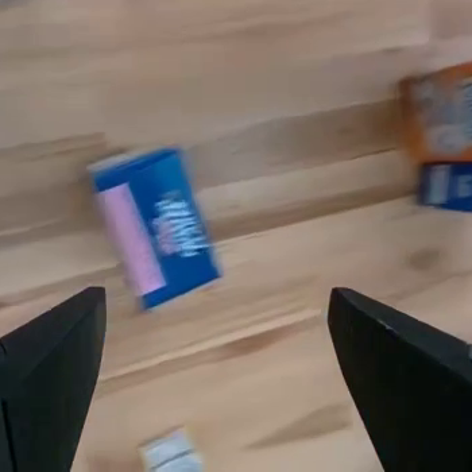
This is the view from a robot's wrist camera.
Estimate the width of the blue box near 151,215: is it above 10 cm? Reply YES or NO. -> NO
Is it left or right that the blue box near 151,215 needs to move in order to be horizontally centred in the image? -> right
